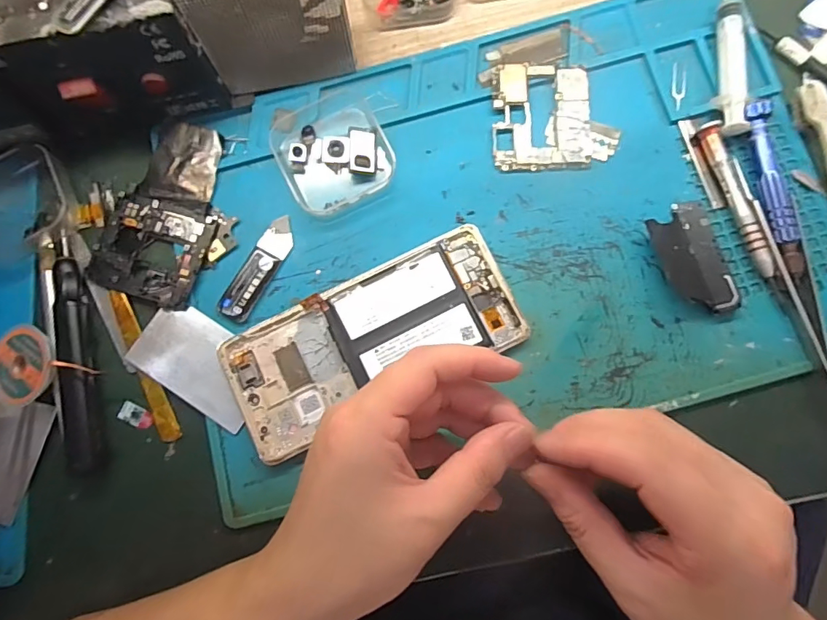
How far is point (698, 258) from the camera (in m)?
0.269
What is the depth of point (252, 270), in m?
0.280
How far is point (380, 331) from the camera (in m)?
0.268
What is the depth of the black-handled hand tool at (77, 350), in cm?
27.4
